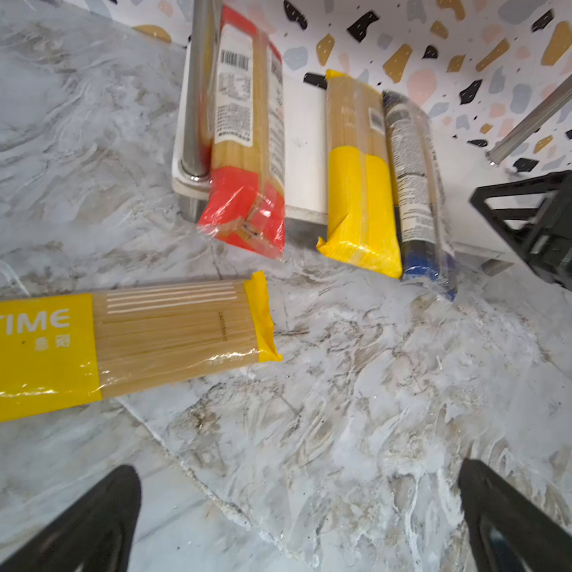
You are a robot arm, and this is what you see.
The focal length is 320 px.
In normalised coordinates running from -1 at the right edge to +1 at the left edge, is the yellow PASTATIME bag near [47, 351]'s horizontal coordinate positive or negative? Positive.
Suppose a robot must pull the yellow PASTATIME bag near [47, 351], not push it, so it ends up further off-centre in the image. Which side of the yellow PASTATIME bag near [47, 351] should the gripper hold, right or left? Left.
